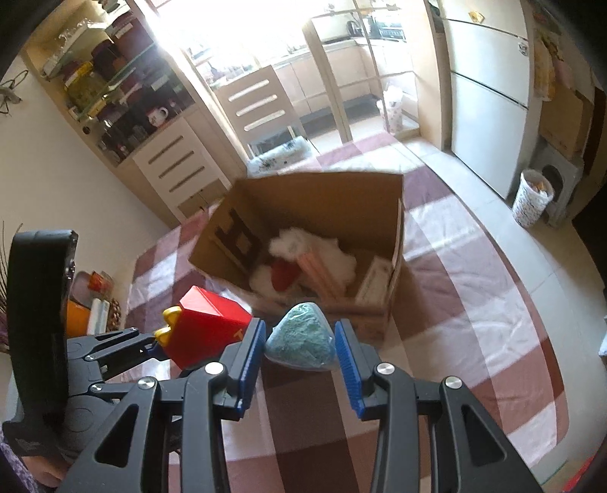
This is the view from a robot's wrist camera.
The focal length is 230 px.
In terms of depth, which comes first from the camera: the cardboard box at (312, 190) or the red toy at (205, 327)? red toy
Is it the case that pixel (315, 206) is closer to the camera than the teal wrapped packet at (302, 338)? No
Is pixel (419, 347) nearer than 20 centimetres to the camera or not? No
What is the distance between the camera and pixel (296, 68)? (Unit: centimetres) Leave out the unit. 135.8
